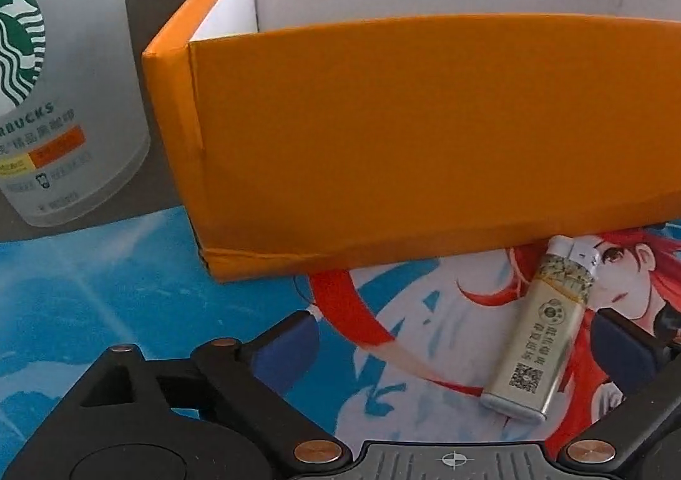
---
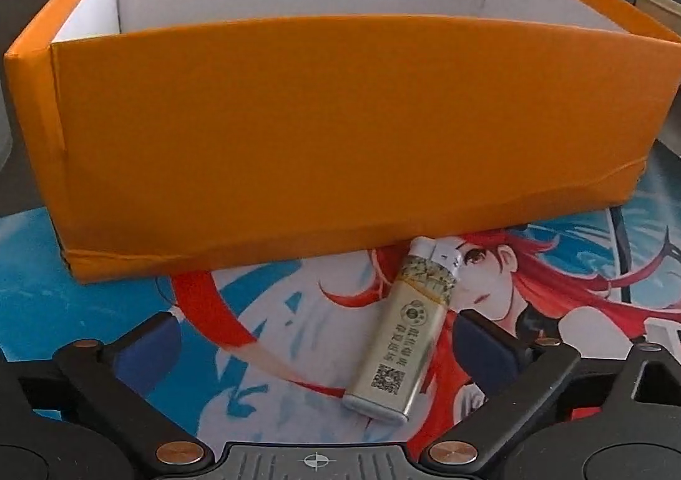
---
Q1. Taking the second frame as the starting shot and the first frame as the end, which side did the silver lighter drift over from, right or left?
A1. left

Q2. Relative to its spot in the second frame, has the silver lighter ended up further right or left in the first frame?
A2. right

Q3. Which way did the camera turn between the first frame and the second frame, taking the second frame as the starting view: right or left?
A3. left

